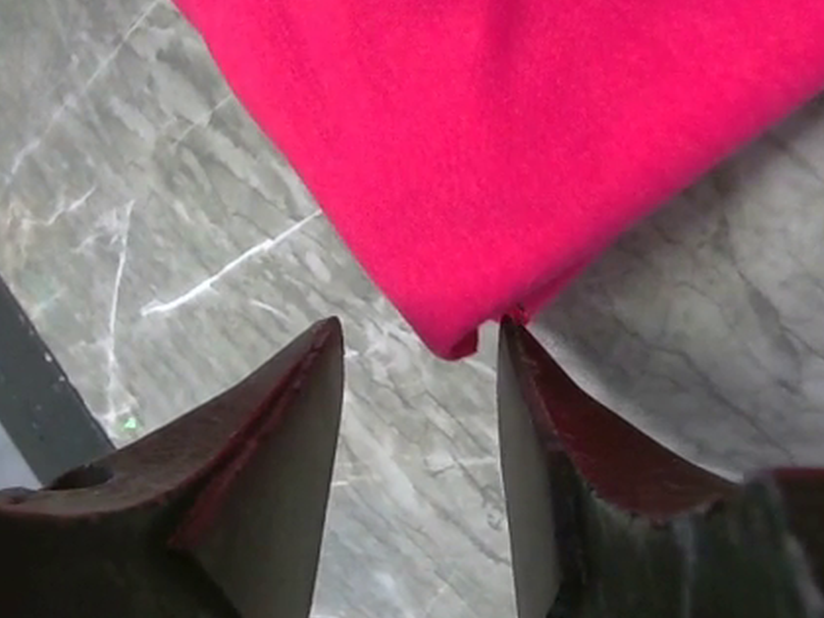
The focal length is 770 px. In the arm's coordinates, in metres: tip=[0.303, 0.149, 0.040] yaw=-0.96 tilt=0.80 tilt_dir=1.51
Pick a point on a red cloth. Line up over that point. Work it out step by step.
Red cloth: at (505, 2)
Where the gripper would land: (504, 286)
Error right in the picture ≈ 0.015 m
Error up in the picture ≈ 0.063 m
Picture right, in the arm's axes = (cos(yaw), sin(yaw)) = (cos(-0.96), sin(-0.96)) = (0.574, -0.819)
Picture up, in the arm's axes = (-sin(yaw), cos(yaw)) = (0.819, 0.574)
Move = error right · picture right + error up · picture up = 0.015 · (0.574, -0.819) + 0.063 · (0.819, 0.574) = (0.060, 0.024) m
Goal = tip + move = (0.303, 0.149) + (0.060, 0.024) = (0.363, 0.173) m
Length of the move = √(0.060² + 0.024²) = 0.065 m
Already lined up (within 0.02 m)? 0.065 ≥ 0.02, so no
